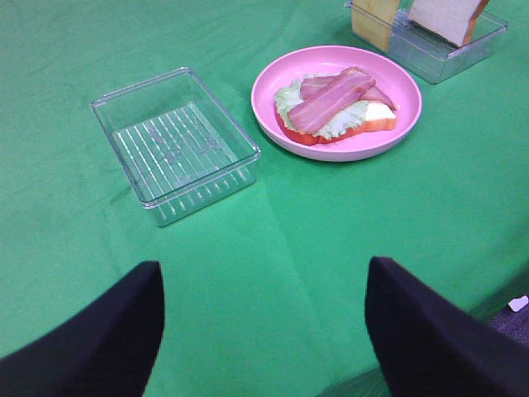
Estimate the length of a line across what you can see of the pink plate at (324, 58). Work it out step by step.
True size ≈ 20.8 cm
Edges: (251, 103), (421, 103)
Size in pixels = 421 − 251 = 170 px
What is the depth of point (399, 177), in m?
0.46
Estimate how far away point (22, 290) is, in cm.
39.2
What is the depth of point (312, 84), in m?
0.53
